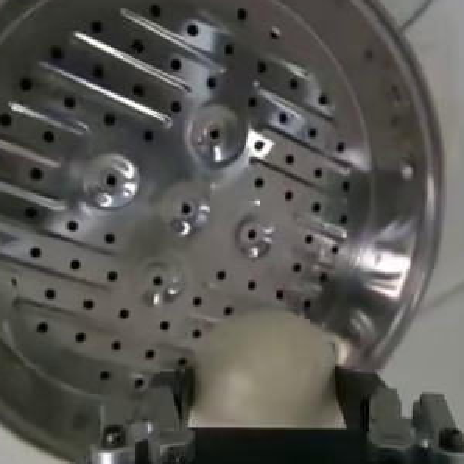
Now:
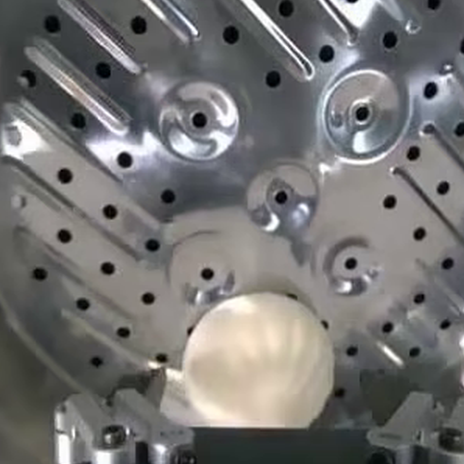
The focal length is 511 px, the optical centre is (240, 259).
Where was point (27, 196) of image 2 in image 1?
[15, 277]
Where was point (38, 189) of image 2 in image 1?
[20, 268]
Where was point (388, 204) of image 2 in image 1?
[258, 184]
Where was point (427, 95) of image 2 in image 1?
[251, 106]
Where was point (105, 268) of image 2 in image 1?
[86, 305]
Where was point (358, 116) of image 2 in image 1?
[212, 136]
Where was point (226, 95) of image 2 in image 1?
[122, 157]
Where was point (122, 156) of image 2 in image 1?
[69, 224]
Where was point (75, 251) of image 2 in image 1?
[62, 301]
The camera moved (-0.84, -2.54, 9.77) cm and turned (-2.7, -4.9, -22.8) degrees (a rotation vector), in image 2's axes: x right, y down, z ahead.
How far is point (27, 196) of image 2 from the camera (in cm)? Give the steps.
Same point in image 1: (15, 277)
Lens distortion: small
Without the rotation = (15, 277) rotated by (2.7, 4.9, 22.8) degrees = (79, 176)
Shift in x = 79 - 27 = 52 px
Pixels from centre = 79 - 240 = -161 px
Depth = (focal length * move right - pixels from centre * move ahead) / shift = (511 * (-0.84) - (-161) * 9.77) / 52 = (-429.24 - (-1572.97)) / 52 = 1143.73 / 52 = 22.0 cm
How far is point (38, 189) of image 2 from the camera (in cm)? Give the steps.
Same point in image 1: (20, 268)
Lens distortion: small
Without the rotation = (20, 268) rotated by (2.7, 4.9, 22.8) degrees = (86, 169)
Shift in x = 86 - 38 = 48 px
Pixels from centre = 86 - 240 = -154 px
Depth = (focal length * move right - pixels from centre * move ahead) / shift = (511 * (-0.84) - (-154) * 9.77) / 48 = (-429.24 - (-1504.58)) / 48 = 1075.34 / 48 = 22.4 cm
